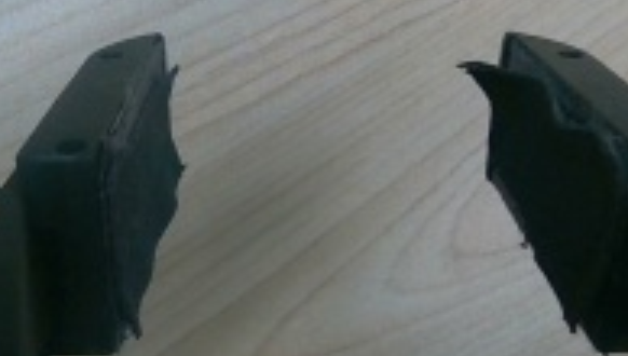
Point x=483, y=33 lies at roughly 15.2 centimetres from the camera.
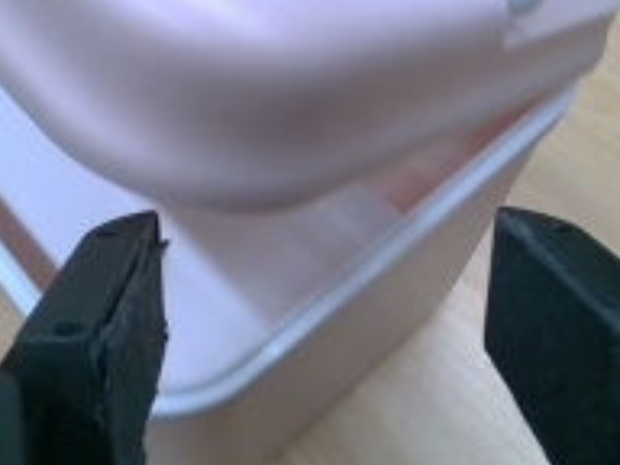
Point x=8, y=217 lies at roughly 18.6 centimetres from the camera.
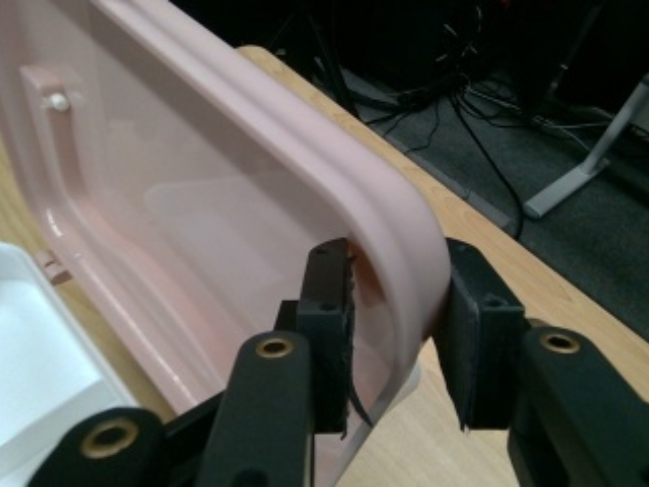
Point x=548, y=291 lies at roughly 41.2 centimetres from the camera.
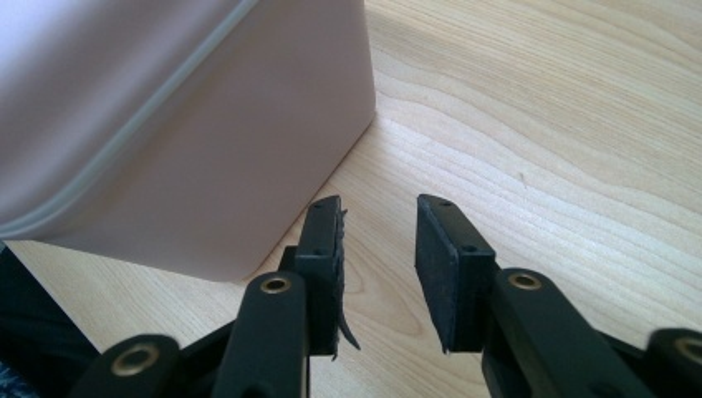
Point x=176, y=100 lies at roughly 9.8 centimetres from the camera.
